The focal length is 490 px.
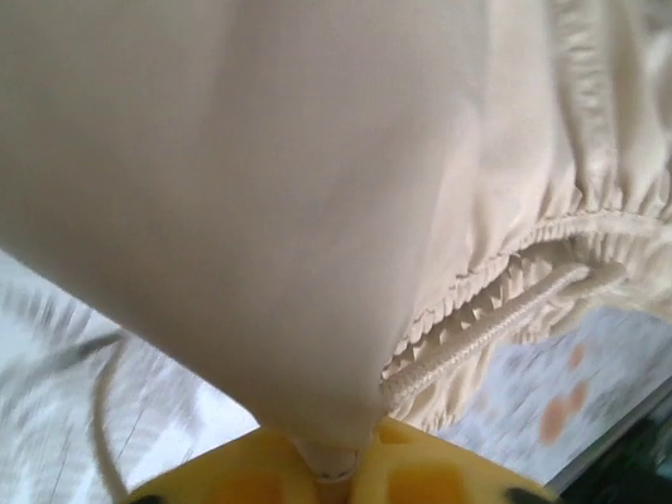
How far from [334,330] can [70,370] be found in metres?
0.120

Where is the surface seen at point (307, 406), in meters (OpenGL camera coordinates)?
(-0.005, -0.025, -0.080)

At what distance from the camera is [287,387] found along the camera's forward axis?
3.16 inches

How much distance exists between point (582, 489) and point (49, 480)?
0.433 metres

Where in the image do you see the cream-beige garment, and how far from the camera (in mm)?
(294, 207), 91 mm

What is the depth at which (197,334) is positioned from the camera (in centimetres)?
8.1

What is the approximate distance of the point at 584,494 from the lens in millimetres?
431

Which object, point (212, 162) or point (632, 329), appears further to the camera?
point (632, 329)

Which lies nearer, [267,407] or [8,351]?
[267,407]

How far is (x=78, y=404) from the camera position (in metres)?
0.164

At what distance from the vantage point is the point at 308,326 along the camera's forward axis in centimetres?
8.4

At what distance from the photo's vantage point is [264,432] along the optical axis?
3.16 inches

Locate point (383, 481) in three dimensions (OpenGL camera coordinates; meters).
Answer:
(0.006, -0.031, -0.067)

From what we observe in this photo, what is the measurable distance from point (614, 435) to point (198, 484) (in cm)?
51.4

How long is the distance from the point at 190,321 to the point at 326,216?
31 mm

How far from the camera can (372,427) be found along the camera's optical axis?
8.2cm

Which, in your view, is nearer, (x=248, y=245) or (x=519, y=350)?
(x=248, y=245)

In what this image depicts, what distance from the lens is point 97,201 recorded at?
0.082 meters
